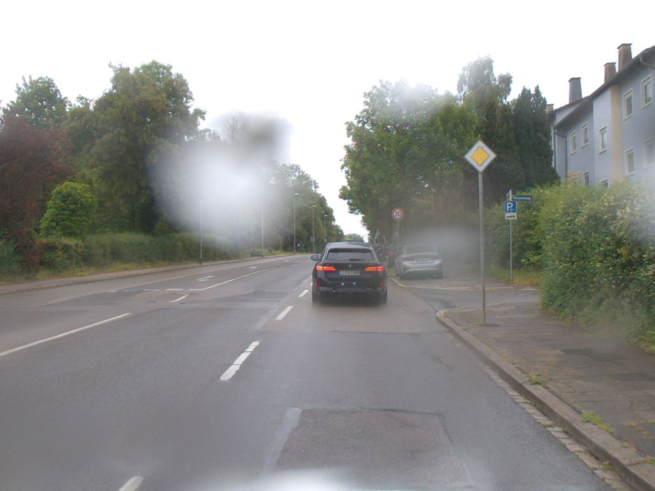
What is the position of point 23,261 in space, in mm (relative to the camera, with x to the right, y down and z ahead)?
(-12683, 625, 28747)

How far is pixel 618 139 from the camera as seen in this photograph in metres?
33.5

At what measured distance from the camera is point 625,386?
6.54 metres

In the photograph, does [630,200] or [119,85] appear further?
[119,85]

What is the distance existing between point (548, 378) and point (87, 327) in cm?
783

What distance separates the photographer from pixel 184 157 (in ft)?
164

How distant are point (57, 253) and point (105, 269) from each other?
19.0 ft

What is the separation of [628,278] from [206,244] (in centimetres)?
5264

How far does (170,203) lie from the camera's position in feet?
169

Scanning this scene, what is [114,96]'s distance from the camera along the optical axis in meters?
48.7

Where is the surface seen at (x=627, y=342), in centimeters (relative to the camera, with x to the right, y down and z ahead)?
(406, 125, 906)

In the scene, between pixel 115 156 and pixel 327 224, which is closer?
pixel 327 224

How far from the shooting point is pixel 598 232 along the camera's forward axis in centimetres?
1110

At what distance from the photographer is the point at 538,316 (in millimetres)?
12012

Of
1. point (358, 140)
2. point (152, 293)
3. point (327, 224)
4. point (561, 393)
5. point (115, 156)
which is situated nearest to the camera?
point (561, 393)

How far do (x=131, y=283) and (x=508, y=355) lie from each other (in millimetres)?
18201

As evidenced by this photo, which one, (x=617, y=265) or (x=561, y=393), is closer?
(x=561, y=393)

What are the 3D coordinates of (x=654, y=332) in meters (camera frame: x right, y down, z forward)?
(4.37, 1.11, 8.94)

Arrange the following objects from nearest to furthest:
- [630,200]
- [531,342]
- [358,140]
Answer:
[531,342] → [630,200] → [358,140]

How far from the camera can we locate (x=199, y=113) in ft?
175

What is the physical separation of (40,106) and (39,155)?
2030 inches

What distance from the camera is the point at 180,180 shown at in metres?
47.0

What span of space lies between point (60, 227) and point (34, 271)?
749 cm
